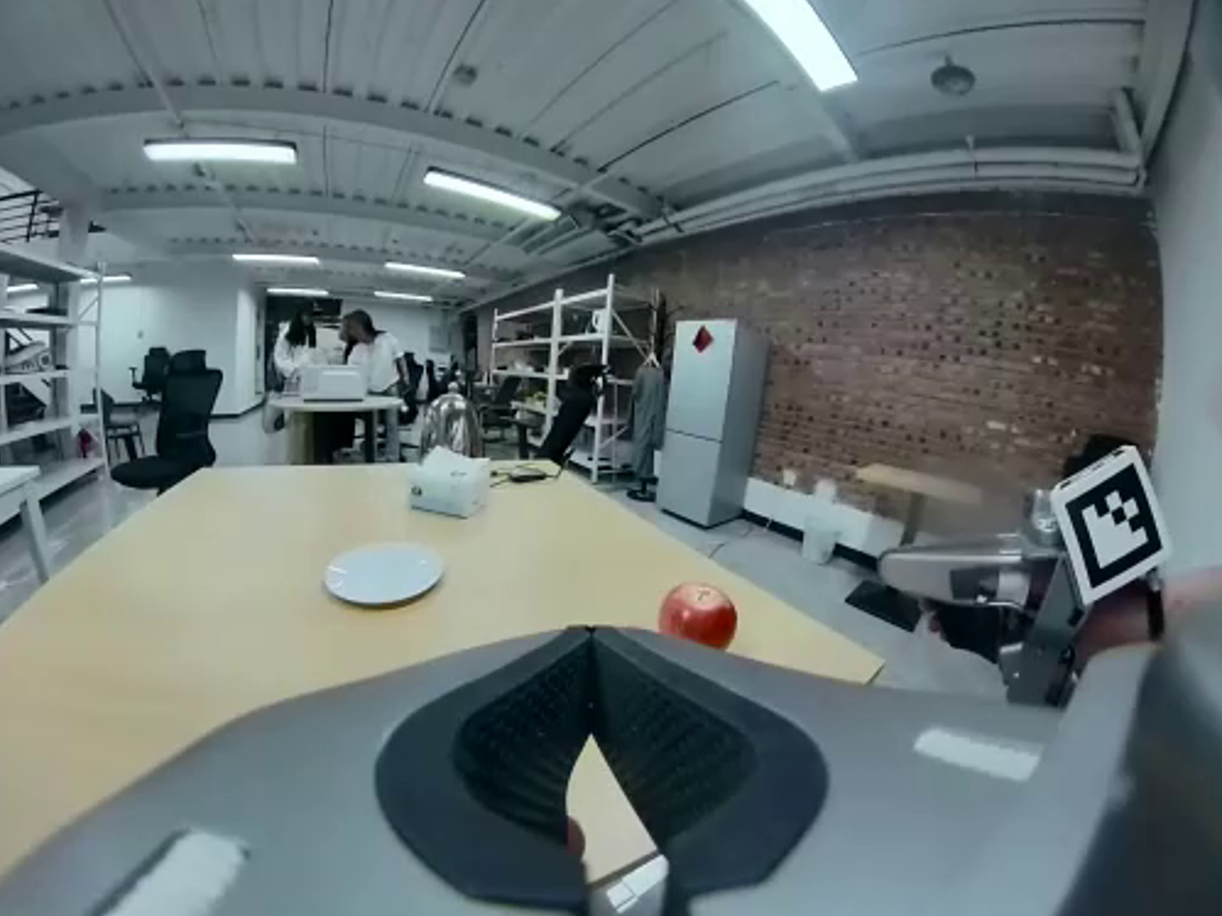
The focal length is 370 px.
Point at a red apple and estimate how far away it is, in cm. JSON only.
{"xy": [701, 615], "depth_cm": 32.4}
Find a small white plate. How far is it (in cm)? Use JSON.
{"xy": [388, 574], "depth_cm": 43.5}
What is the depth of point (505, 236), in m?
4.089
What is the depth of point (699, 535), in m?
2.550
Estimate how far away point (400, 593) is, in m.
0.394
